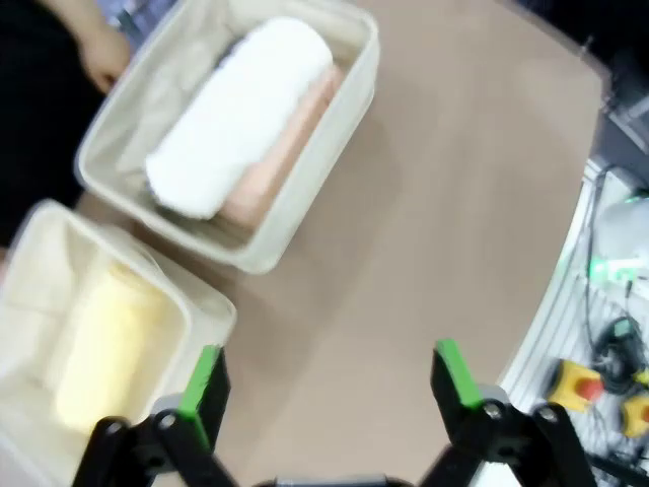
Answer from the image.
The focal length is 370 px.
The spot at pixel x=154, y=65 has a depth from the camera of 13.3 inches.
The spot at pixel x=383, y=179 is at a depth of 16.9 inches.
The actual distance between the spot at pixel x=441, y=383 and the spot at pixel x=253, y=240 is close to 8.4 inches.
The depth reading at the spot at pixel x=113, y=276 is 13.7 inches.
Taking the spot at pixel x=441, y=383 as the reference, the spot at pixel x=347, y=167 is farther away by 12.3 inches.
